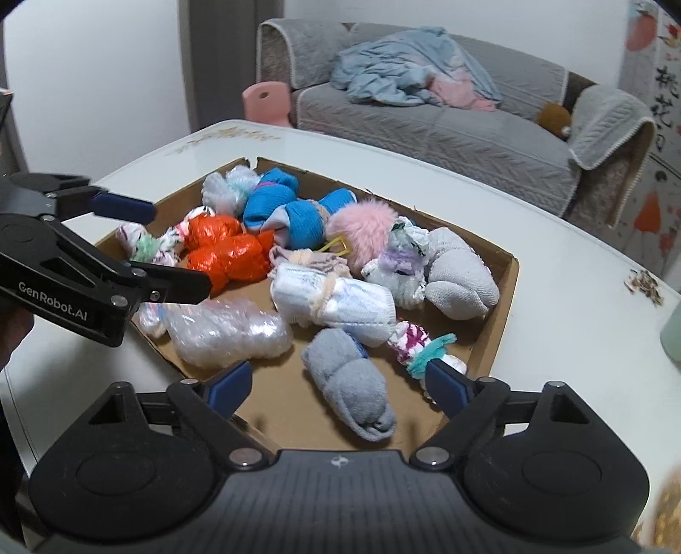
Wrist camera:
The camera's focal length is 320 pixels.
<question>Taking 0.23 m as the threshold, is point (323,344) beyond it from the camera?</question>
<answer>No.</answer>
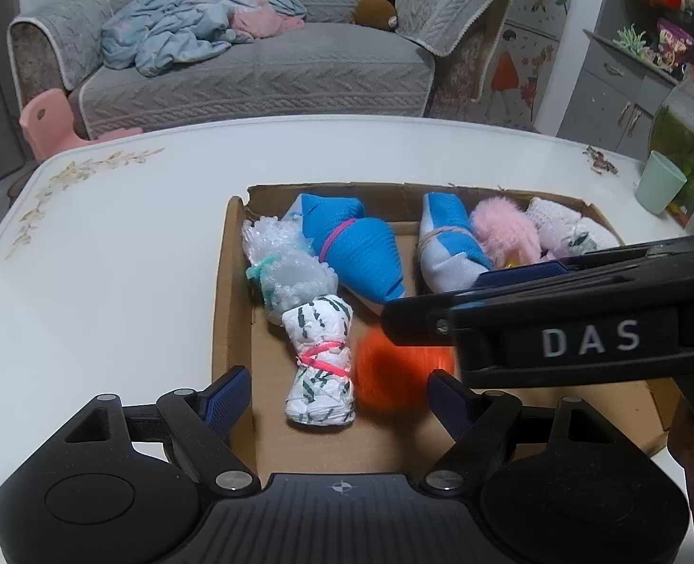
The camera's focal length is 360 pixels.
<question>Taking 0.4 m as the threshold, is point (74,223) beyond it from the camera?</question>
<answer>No.</answer>
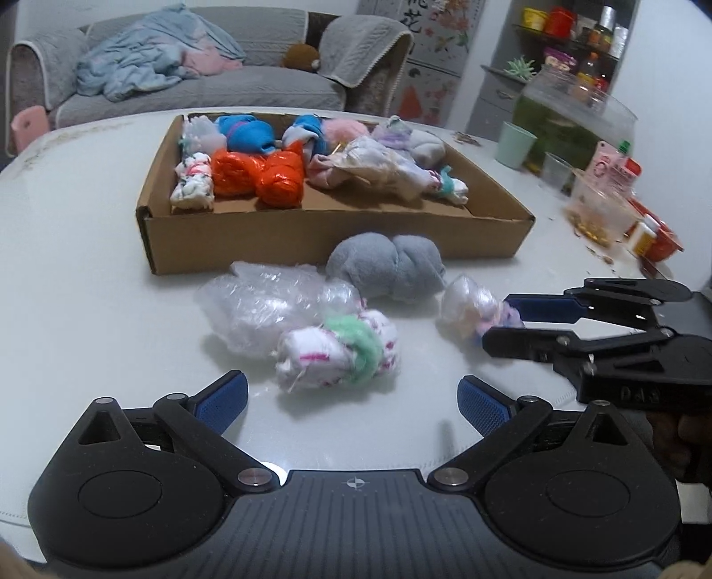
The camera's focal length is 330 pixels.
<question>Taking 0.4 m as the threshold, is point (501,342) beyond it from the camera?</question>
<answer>No.</answer>
